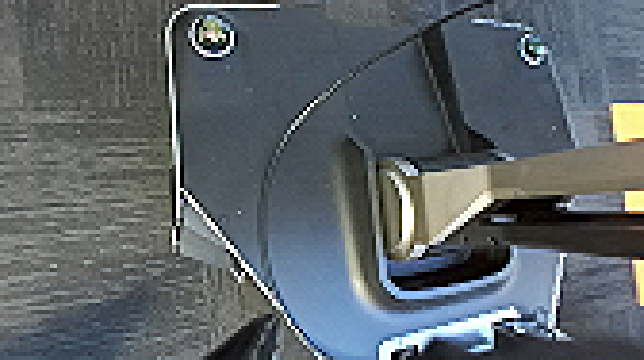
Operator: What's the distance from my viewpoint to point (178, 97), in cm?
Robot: Around 40.9 cm.
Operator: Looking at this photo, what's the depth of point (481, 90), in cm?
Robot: Somewhere near 56.2 cm.
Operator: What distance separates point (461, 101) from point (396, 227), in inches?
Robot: approx 10.8 in
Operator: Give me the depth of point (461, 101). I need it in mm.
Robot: Estimated at 545 mm.
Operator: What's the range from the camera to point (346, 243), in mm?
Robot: 429 mm.
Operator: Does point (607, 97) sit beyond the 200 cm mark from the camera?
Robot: Nope
